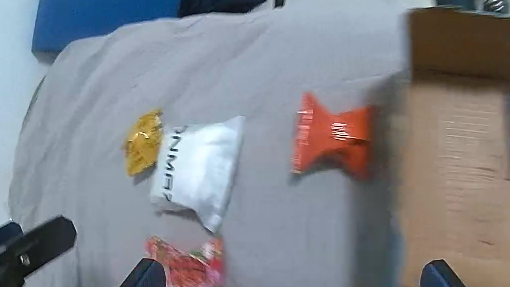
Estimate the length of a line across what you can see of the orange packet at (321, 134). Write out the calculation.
Actual size ≈ 8.6 cm
Edge pixels: (294, 133), (372, 138)
Size in pixels = √((372 - 294)² + (138 - 133)²) = 78 px
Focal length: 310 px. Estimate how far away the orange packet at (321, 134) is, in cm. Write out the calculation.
Depth = focal length · actual size / size in pixels = 310 · 8.6 / 78 = 34.2 cm
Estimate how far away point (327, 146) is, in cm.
33.1
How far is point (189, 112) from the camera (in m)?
0.40
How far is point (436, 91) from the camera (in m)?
0.32
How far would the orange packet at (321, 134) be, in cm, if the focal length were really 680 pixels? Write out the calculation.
Depth = focal length · actual size / size in pixels = 680 · 8.6 / 78 = 75.0 cm
